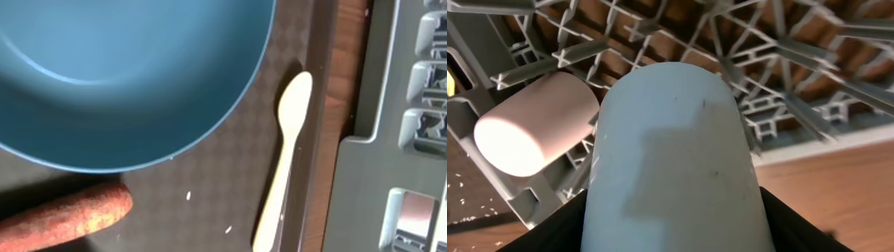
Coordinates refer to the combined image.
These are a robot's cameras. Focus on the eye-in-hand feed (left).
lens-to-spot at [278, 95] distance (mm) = 332
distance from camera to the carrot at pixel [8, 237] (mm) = 196
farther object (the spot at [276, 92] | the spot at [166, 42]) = spot at [276, 92]
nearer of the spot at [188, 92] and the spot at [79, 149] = spot at [79, 149]
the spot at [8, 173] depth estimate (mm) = 213
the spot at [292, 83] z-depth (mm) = 323
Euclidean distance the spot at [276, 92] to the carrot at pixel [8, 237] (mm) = 223
